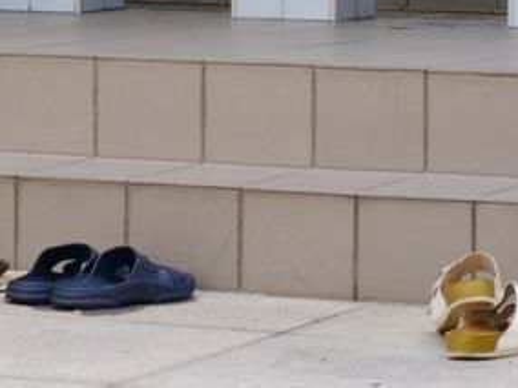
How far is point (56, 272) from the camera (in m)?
7.629
